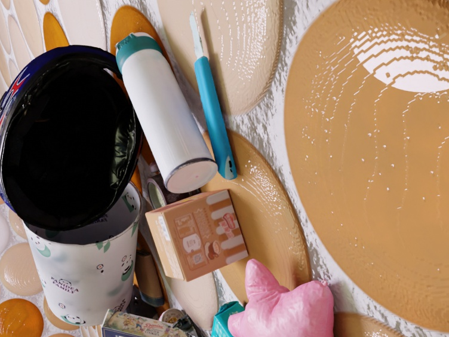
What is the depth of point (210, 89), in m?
0.624
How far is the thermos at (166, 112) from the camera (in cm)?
69.8
